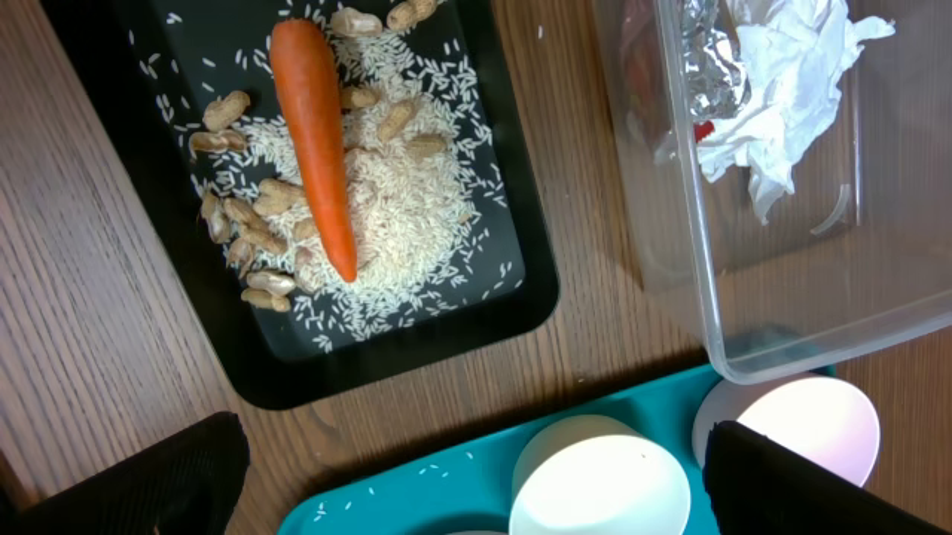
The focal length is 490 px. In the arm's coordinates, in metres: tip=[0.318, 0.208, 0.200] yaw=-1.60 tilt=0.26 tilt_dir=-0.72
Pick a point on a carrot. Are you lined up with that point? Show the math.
Carrot: pixel (302, 57)
Going straight down, the gripper lands at: (421, 241)
Gap right in the picture: about -0.056 m
Gap up in the picture: about 0.095 m
Picture right, in the arm's axes = (cos(yaw), sin(yaw)) = (cos(-1.60), sin(-1.60)) = (-0.029, -1.000)
Picture up, in the arm's axes = (-sin(yaw), cos(yaw)) = (1.000, -0.029)
Move = gap right * picture right + gap up * picture up = -0.056 * (-0.029, -1.000) + 0.095 * (1.000, -0.029) = (0.097, 0.053) m
Goal = tip + move = (0.318, 0.208) + (0.097, 0.053) = (0.415, 0.261) m
Distance to move = sqrt(0.097^2 + 0.053^2) = 0.111 m
Lined up (within 0.02 m)? 0.111 >= 0.02, so no
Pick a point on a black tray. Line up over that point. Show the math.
Black tray: pixel (283, 373)
Going straight down, the gripper lands at: (421, 241)
Gap right in the picture: about -0.085 m
Gap up in the picture: about -0.080 m
Picture right, in the arm's axes = (cos(yaw), sin(yaw)) = (cos(-1.60), sin(-1.60)) = (-0.029, -1.000)
Picture up, in the arm's axes = (-sin(yaw), cos(yaw)) = (1.000, -0.029)
Move = gap right * picture right + gap up * picture up = -0.085 * (-0.029, -1.000) + (-0.080) * (1.000, -0.029) = (-0.078, 0.087) m
Goal = tip + move = (0.318, 0.208) + (-0.078, 0.087) = (0.240, 0.295) m
Distance to move = sqrt((-0.078)^2 + 0.087^2) = 0.117 m
Lined up to begin with (within 0.02 m)? 0.117 >= 0.02, so no
